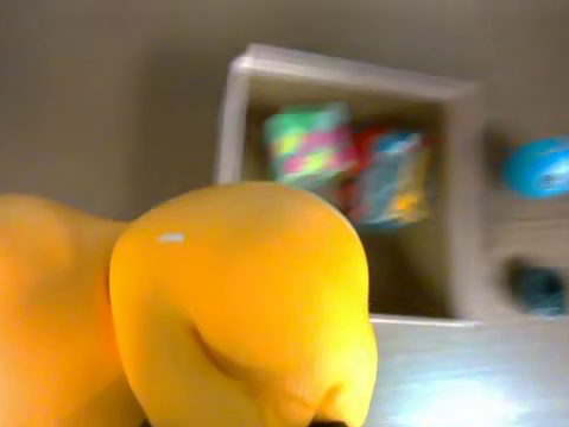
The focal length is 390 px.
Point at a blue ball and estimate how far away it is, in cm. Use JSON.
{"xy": [550, 165], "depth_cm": 37.6}
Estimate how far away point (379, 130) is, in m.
0.348
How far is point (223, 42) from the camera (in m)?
0.405
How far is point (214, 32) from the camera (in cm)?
40.5
